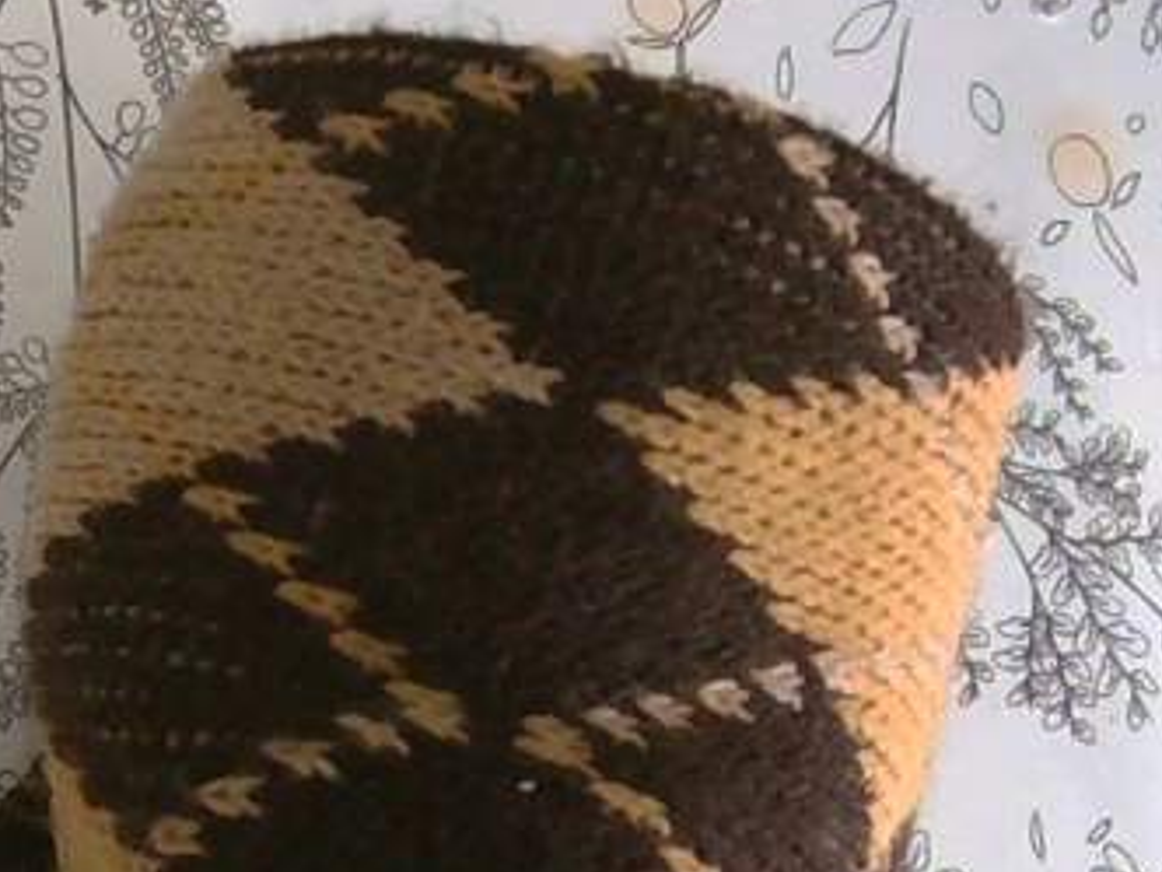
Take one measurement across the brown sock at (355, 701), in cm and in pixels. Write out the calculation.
True size ≈ 5.0 cm
Endpoints: (30, 620), (902, 839)
Apparent size = √((902 − 30)² + (839 − 620)²) = 899 px
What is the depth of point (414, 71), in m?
0.072
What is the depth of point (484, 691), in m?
0.065
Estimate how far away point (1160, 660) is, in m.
0.149
